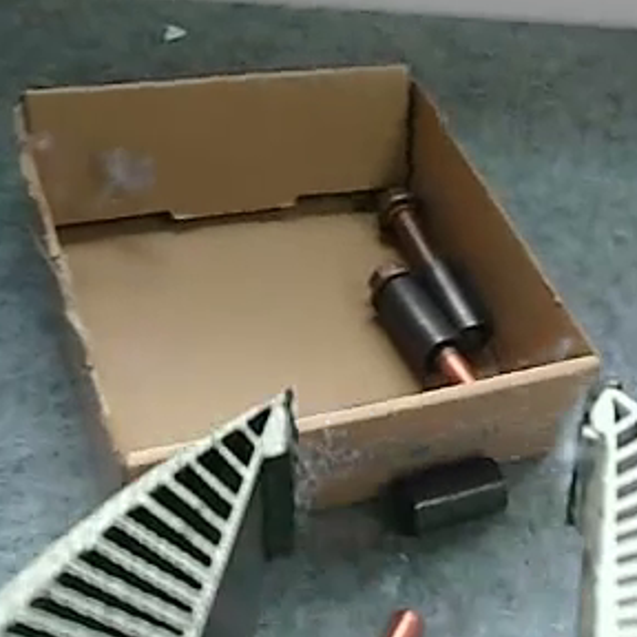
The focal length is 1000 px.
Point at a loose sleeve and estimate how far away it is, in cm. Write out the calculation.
Location: (443, 496)
Edges: (390, 510), (503, 480)
Span in pixels = √((503 - 390)² + (510 - 480)²) = 117 px
Actual span ≈ 3.7 cm
Distance from the camera = focal length · actual span / span in pixels = 1000 · 3.7 / 117 = 31.6 cm
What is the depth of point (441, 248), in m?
0.396
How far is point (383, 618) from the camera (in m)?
0.294
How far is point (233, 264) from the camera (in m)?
0.376
